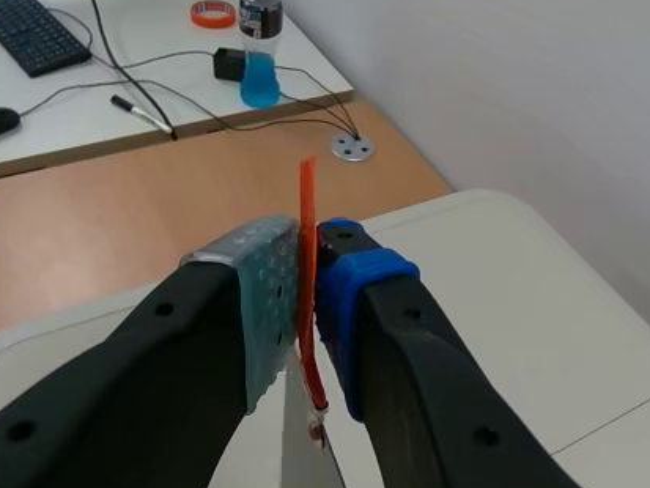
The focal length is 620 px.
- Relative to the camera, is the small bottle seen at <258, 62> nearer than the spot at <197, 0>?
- yes
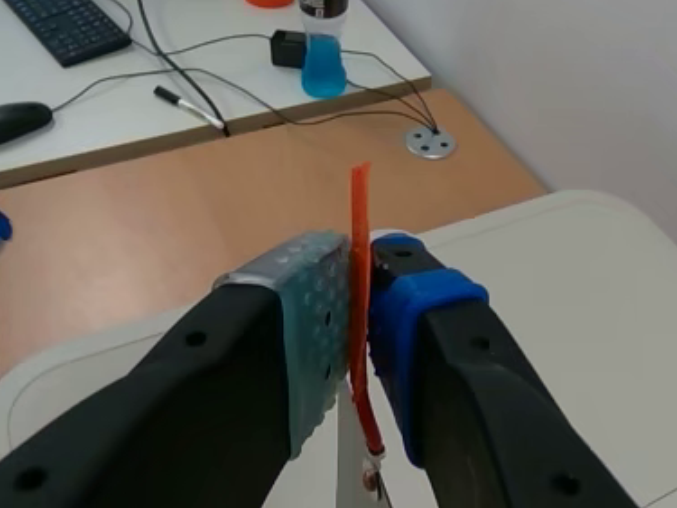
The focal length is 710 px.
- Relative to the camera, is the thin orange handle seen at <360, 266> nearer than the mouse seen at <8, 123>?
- yes
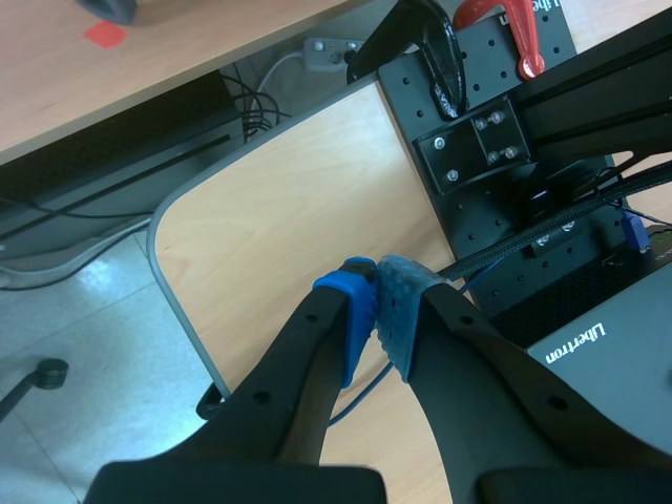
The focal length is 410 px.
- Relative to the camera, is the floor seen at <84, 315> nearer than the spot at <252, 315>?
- no
